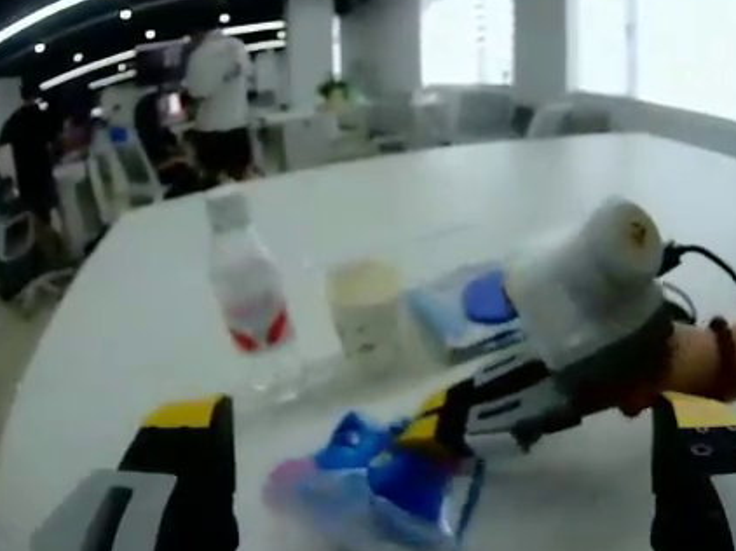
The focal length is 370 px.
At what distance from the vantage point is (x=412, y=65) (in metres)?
4.231

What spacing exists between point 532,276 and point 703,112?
242.7 cm

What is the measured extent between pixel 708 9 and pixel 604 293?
2528 mm

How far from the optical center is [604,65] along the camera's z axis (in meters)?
1.927

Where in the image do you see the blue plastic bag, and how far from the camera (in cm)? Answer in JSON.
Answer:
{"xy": [382, 489], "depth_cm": 17.9}

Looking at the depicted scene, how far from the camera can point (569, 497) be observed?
0.182 m

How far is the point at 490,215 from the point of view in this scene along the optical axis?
0.605m

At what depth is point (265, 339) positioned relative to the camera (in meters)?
0.261

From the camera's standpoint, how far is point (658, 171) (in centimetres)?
80.4

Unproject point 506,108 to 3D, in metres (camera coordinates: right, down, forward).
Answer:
(0.951, -1.182, 2.300)

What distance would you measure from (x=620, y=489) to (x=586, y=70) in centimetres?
290.7

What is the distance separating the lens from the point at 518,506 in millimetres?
187

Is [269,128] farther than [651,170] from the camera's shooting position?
Yes

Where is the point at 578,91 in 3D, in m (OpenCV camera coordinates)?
(1.547, -1.396, 2.221)

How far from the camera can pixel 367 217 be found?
0.650 metres

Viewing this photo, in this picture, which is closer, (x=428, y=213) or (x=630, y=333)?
(x=630, y=333)

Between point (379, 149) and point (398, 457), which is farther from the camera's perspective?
point (379, 149)

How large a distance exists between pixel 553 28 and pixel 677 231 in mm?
2684
